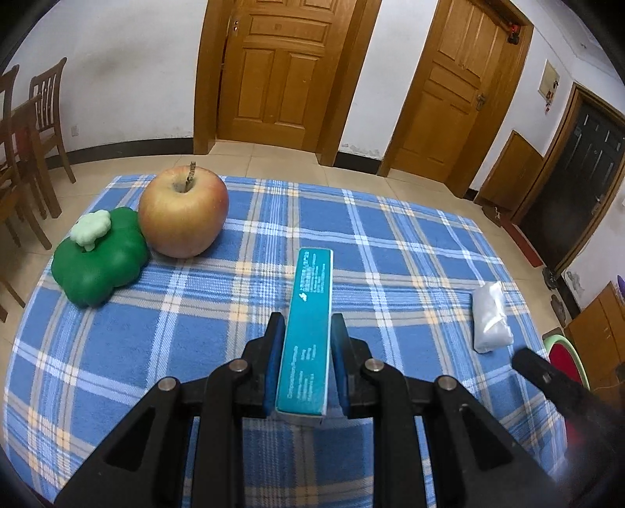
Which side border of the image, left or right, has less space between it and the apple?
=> Left
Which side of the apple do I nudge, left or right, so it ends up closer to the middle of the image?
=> Left
